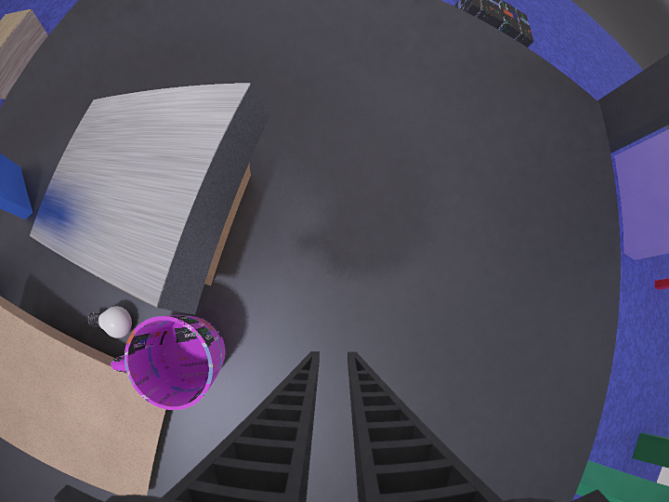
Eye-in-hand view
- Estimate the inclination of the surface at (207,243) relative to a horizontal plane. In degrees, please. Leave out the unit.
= 68
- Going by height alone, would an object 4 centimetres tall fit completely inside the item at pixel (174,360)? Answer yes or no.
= Yes
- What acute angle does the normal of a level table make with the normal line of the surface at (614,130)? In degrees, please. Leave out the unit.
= 90
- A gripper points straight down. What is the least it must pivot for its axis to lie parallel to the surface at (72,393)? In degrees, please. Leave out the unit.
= 77
